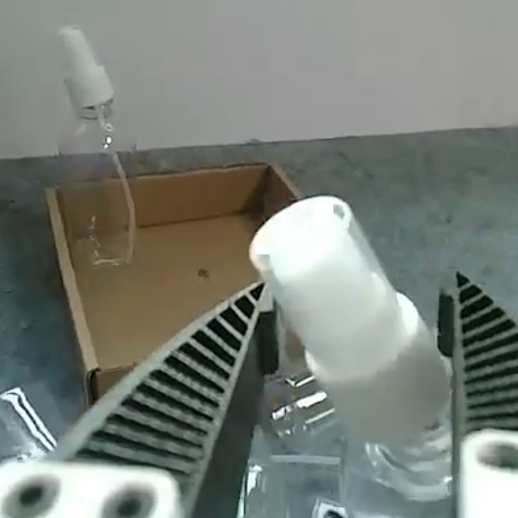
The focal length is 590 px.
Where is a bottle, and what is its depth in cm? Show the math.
Location: (94, 149)
Edge pixels: (97, 61), (97, 265)
Size in pixels = 265 - 61 = 204 px
Actual size ≈ 11.9 cm
Distance from the camera = focal length * actual size / size in pixels = 590 * 11.9 / 204 = 34.4 cm
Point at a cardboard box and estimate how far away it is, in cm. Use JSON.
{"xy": [199, 218], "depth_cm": 39.4}
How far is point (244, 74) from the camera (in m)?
0.50
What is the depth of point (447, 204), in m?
0.45
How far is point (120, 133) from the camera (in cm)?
33.6
